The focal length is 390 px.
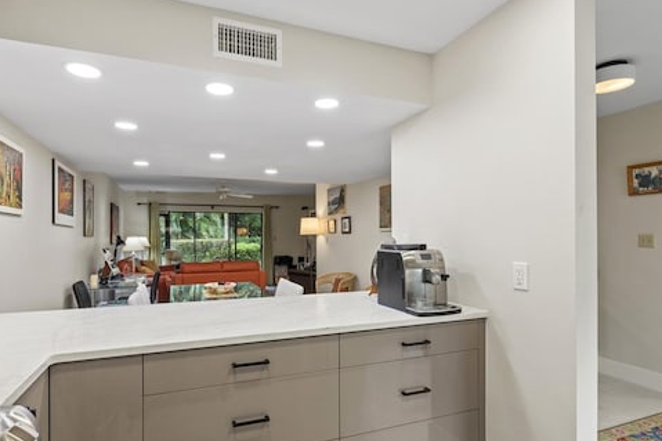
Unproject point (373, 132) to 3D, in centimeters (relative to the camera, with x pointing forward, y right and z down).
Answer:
(313, 34, -69)

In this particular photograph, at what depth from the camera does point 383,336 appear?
1.81 metres

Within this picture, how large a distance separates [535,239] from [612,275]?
2525 mm

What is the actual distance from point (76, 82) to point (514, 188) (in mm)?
2310

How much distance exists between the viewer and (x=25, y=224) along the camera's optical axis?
2.97 meters

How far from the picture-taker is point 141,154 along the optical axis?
12.9 feet

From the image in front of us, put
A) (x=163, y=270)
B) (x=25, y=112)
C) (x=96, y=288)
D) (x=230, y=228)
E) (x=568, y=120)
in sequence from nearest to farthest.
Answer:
1. (x=568, y=120)
2. (x=25, y=112)
3. (x=96, y=288)
4. (x=163, y=270)
5. (x=230, y=228)

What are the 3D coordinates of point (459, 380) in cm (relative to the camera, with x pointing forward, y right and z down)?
(197, 65, 82)

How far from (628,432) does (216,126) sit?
353 cm

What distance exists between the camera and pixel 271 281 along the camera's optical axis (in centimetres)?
1022

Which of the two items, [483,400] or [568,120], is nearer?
[568,120]

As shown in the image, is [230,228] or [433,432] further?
[230,228]

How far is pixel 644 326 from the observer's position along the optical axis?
3368 millimetres

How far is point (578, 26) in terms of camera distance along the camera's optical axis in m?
1.65

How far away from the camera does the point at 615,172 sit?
3676 mm

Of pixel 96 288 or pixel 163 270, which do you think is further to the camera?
pixel 163 270

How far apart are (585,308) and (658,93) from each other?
261 centimetres

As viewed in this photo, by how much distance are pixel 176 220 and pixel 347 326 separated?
926 centimetres

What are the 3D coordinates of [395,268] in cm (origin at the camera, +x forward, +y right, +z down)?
(211, 35, 26)

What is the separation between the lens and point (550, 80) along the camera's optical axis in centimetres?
173

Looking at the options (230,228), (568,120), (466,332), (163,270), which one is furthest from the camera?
(230,228)

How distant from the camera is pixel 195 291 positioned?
425cm

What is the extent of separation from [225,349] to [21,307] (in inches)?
92.5
